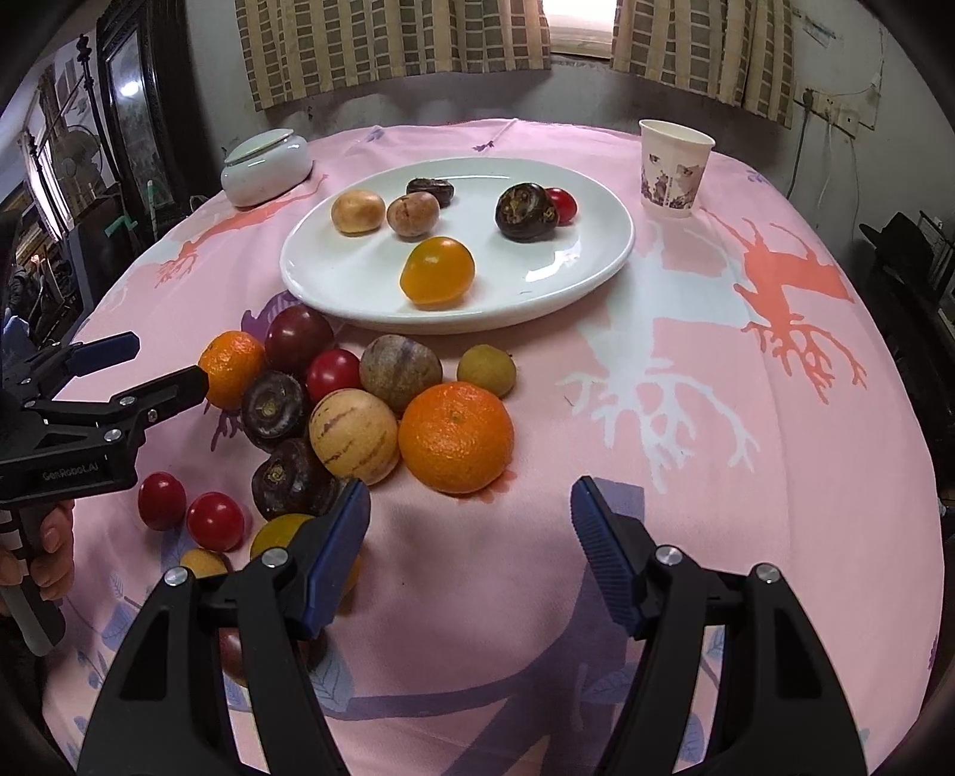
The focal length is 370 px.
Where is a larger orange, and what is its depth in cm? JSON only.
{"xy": [455, 432], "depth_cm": 13.3}
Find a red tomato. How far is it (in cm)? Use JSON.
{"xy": [213, 518], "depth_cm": 12.6}
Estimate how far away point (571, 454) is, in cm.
15.6
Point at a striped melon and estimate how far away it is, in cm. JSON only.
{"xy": [353, 429], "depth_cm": 13.1}
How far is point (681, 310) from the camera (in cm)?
20.1
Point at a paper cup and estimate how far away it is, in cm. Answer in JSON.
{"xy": [674, 152], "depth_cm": 22.5}
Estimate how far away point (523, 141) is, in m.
0.40
